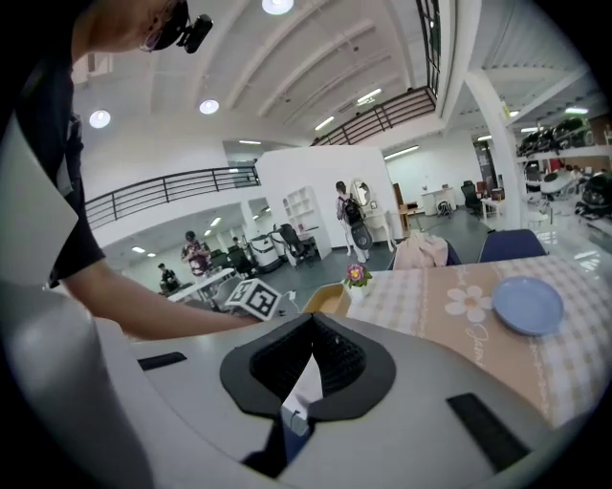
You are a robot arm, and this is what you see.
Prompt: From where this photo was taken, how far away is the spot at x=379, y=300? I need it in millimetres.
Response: 510 millimetres

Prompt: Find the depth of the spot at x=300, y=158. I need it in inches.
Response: 131.8 inches

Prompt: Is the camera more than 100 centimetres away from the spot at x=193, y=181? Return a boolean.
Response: true

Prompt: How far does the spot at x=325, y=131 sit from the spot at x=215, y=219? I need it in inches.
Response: 270.2 inches

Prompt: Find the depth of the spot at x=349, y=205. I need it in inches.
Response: 92.0 inches

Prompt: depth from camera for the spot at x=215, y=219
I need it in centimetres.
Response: 466.4 centimetres

